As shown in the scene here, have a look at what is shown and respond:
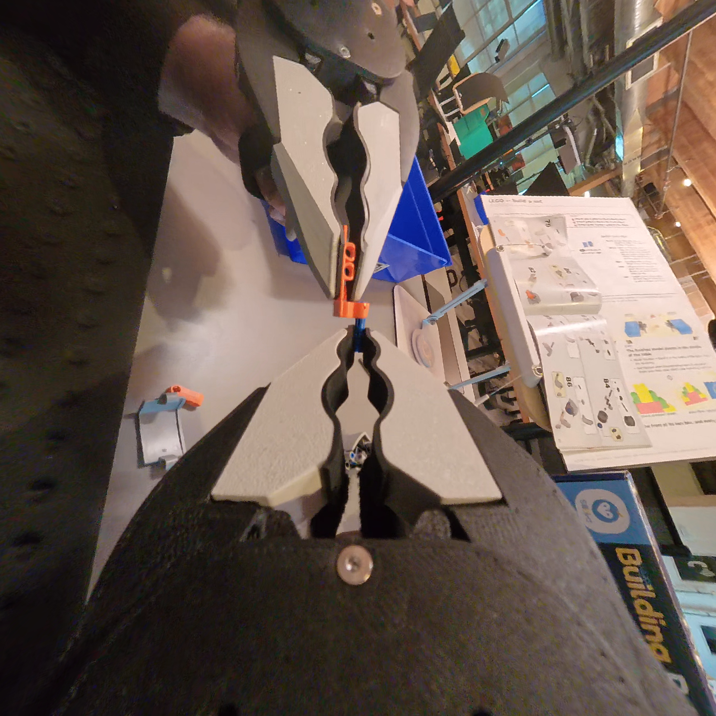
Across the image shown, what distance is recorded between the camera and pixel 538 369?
1.240 ft

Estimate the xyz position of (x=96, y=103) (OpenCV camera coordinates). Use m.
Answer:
(-0.179, -0.174, 0.206)

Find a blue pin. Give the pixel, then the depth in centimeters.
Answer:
(358, 335), 13.4 centimeters

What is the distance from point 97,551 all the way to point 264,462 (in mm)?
164

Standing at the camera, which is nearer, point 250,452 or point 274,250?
point 250,452

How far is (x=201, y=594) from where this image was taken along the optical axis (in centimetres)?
4.6

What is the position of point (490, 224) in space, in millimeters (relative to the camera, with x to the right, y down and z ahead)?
(211, -213, 479)

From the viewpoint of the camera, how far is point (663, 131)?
4.75 meters

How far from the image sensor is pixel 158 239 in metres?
0.23

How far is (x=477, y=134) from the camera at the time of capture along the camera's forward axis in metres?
2.62

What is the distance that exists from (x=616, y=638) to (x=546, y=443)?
5.165ft

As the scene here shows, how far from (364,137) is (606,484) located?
398 mm

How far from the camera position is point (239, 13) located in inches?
4.82

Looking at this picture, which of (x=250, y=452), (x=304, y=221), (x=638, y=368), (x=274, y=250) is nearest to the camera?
(x=250, y=452)

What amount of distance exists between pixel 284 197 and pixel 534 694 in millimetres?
155

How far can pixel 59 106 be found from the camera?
187 mm

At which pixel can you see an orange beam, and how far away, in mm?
(352, 309), 136 mm

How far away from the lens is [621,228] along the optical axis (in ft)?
1.65

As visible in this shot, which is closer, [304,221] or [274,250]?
[304,221]
